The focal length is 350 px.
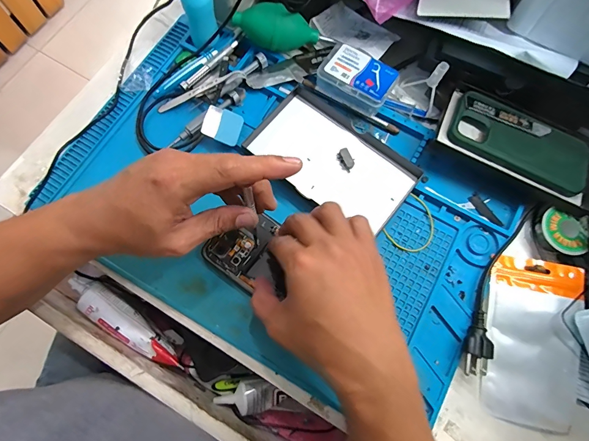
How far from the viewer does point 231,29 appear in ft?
1.405

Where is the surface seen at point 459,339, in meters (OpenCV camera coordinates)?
(0.164, 0.120, 0.357)

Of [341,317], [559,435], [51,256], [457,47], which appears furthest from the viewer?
[457,47]

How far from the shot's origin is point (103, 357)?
35.4 cm

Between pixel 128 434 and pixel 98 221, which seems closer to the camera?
pixel 98 221

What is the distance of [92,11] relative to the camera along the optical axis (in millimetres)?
1387

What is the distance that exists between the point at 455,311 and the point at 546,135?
0.220 m

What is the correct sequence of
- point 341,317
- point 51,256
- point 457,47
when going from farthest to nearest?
1. point 457,47
2. point 51,256
3. point 341,317

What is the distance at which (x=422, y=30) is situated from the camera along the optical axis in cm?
44.7

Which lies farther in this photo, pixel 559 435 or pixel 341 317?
pixel 559 435

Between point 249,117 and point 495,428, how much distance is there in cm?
40.9

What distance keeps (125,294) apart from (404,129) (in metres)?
0.395

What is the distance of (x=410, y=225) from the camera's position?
393mm

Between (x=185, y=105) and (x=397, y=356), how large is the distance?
351 mm

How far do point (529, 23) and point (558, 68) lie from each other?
0.176 ft

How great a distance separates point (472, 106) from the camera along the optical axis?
1.292 feet

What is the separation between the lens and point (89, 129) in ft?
1.308

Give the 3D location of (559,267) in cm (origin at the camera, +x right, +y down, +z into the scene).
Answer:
(27.1, 4.9, 36.9)

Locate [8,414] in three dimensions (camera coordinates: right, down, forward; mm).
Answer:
(-217, 147, 256)

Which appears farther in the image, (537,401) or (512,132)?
(512,132)

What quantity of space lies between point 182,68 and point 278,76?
0.117 meters

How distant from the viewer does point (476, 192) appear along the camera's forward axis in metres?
0.409

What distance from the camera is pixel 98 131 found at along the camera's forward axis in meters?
0.406
